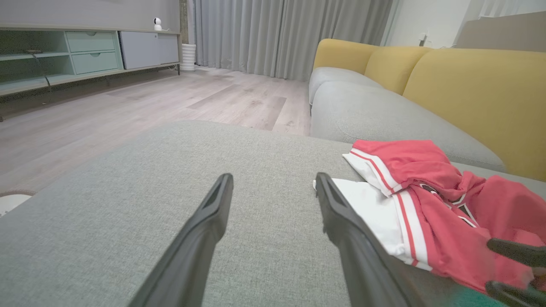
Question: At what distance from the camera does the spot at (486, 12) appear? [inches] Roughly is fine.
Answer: The range from the camera to the spot at (486, 12) is 51 in.

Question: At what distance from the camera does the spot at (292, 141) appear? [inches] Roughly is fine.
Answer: The range from the camera to the spot at (292, 141) is 17 in.

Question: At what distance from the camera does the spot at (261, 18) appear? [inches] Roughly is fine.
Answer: The range from the camera to the spot at (261, 18) is 127 in.

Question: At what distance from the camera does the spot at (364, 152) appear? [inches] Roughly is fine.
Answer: The range from the camera to the spot at (364, 152) is 14 in.

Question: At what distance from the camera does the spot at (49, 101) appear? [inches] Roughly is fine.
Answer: The range from the camera to the spot at (49, 101) is 56 in.

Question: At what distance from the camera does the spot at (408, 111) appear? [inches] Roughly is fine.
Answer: The range from the camera to the spot at (408, 111) is 34 in.

